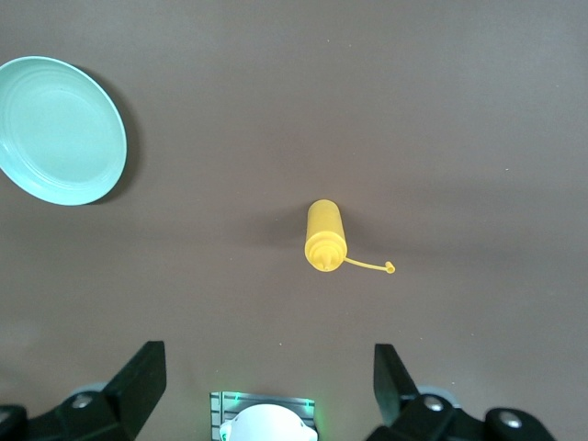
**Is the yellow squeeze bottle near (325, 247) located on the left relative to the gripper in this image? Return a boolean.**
false

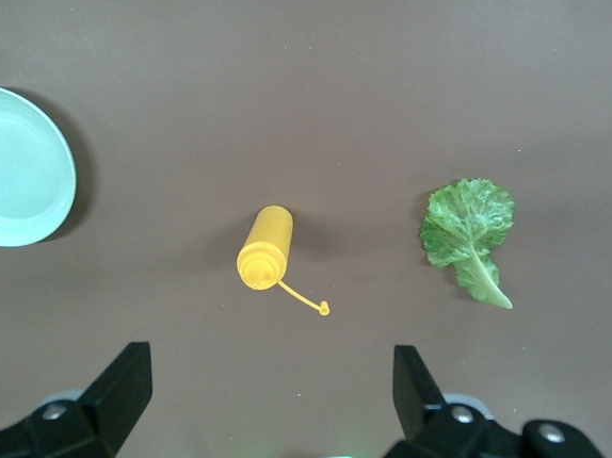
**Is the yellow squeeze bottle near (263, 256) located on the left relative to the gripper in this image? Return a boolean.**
true

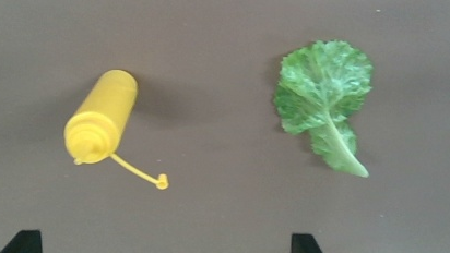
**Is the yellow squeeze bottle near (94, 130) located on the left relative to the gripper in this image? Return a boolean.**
true

